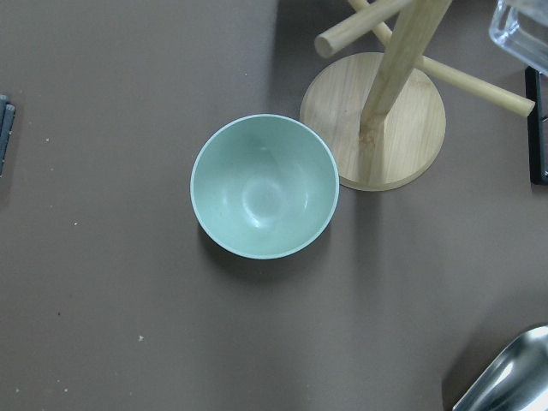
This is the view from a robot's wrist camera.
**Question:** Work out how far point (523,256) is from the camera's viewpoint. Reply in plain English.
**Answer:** Estimated at 38.7 centimetres.

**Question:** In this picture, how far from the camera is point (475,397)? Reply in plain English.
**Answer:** Point (475,397) sits about 35.6 centimetres away.

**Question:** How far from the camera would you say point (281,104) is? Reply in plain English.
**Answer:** Around 42.9 centimetres.

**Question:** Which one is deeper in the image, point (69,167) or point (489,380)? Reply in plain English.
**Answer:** Point (69,167), it's more distant.

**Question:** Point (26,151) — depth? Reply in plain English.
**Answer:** Maybe 43.5 centimetres.

